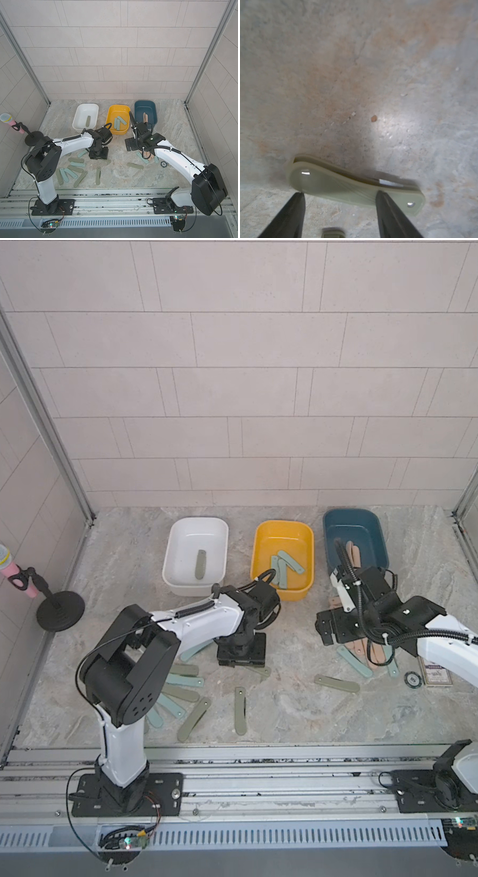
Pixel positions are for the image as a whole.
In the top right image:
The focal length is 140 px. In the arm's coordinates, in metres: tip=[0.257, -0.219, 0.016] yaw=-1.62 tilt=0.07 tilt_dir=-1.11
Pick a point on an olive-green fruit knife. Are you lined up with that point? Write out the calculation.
Olive-green fruit knife: pixel (341, 183)
Spot straight below the gripper: (342, 197)
Error right in the picture ~ 0.000 m
Error up in the picture ~ 0.012 m
Picture right, in the arm's axes = (cos(yaw), sin(yaw)) = (cos(-1.62), sin(-1.62)) = (-0.049, -0.999)
Picture up, in the arm's axes = (-sin(yaw), cos(yaw)) = (0.999, -0.049)
Move = error right * picture right + error up * picture up = 0.000 * (-0.049, -0.999) + 0.012 * (0.999, -0.049) = (0.012, -0.001) m
Goal = tip + move = (0.257, -0.219) + (0.012, -0.001) = (0.269, -0.220) m
Length of the move = sqrt(0.012**2 + (-0.001)**2) = 0.012 m
Lined up (within 0.02 m)? 0.012 < 0.02, so yes
